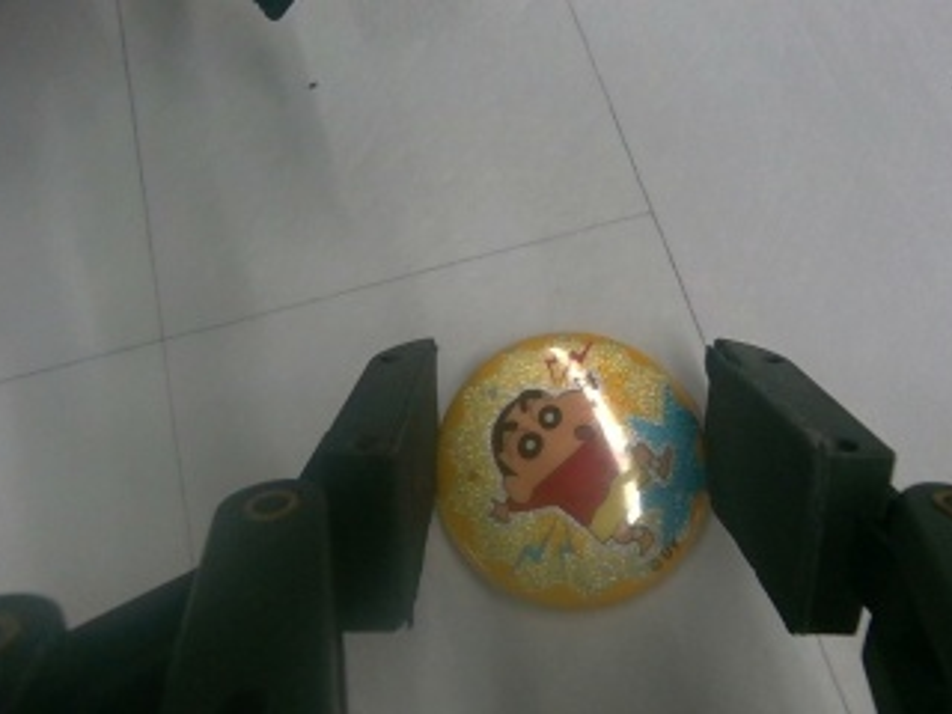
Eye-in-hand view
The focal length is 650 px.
Edge to edge, how wide is the round cartoon badge?
=> 4.1 cm.
What's the distance to the round cartoon badge from the camera position?
=> 10.3 cm.
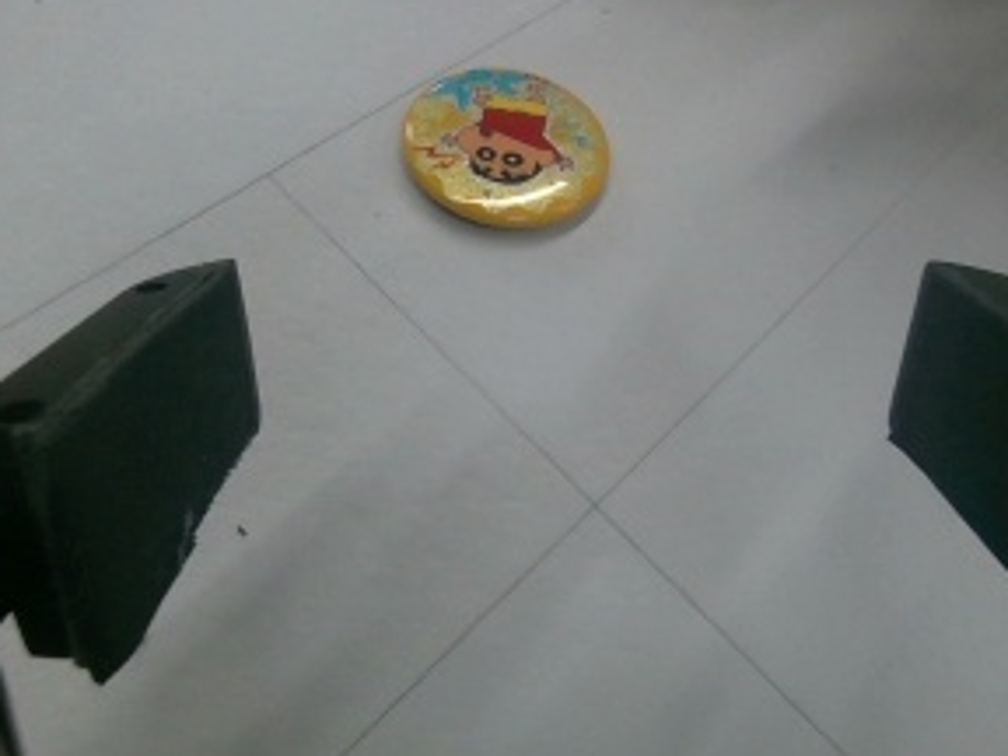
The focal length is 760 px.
Edge to edge, how wide is the round badge?
=> 4.2 cm.
What's the distance to the round badge from the camera position?
=> 15.7 cm.
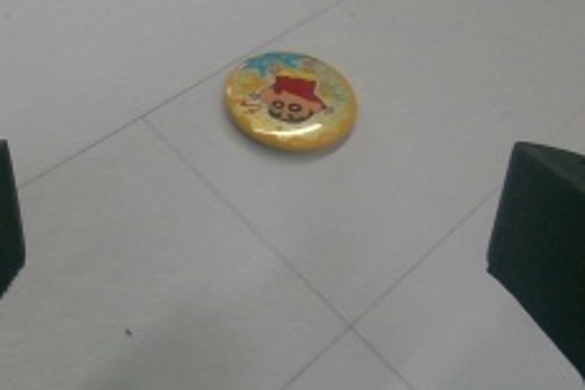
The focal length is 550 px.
What's the distance to the round badge from the camera position?
=> 17.9 cm.
